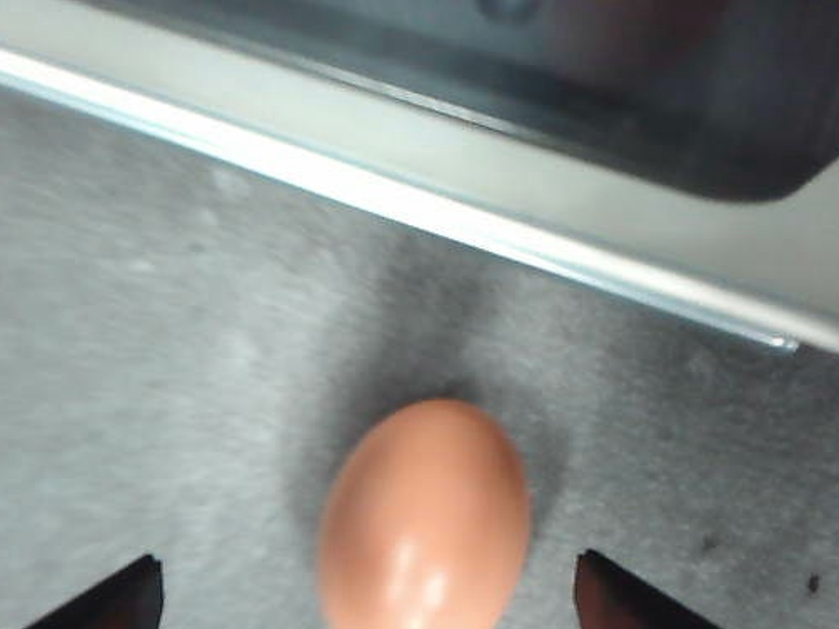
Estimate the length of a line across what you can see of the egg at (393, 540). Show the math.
Physical span ≈ 4.4 cm
Edge pixels: (319, 540), (529, 540)
Span in the image = 529 − 319 = 210 px
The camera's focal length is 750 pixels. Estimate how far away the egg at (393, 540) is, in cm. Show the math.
Depth = focal length × physical span ÷ span in the image = 750 × 4.4 ÷ 210 = 15.7 cm
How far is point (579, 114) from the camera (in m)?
0.12
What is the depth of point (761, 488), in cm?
17.5
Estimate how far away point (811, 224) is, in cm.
10.8
